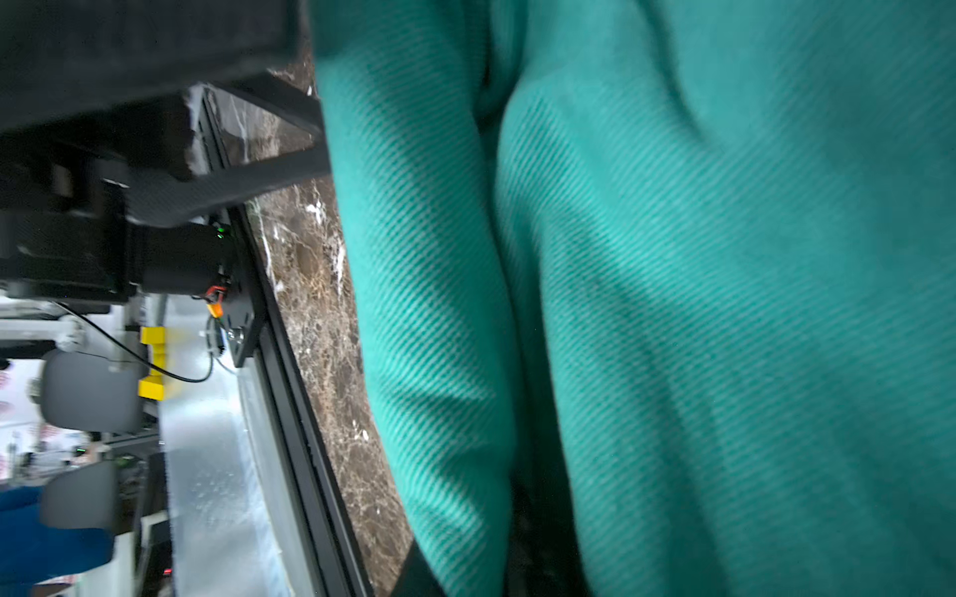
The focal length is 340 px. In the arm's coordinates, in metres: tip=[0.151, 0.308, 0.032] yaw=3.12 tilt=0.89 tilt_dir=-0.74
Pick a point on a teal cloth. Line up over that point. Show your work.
Teal cloth: at (649, 193)
Spot straight below the gripper: (530, 465)
Gap right in the picture ≈ 0.051 m
Gap up in the picture ≈ 0.065 m
Picture right, in the arm's axes = (cos(yaw), sin(yaw)) = (cos(3.12), sin(3.12)) = (-1.000, 0.022)
Picture up, in the arm's axes = (-sin(yaw), cos(yaw)) = (-0.022, -1.000)
Move = gap right × picture right + gap up × picture up = 0.051 × (-1.000, 0.022) + 0.065 × (-0.022, -1.000) = (-0.052, -0.064) m
Target = tip + move = (0.151, 0.308) + (-0.052, -0.064) = (0.099, 0.244) m
Distance to move = √((-0.052)² + (-0.064)²) = 0.082 m
Lined up before moving (within 0.02 m)? 0.082 ≥ 0.02, so no
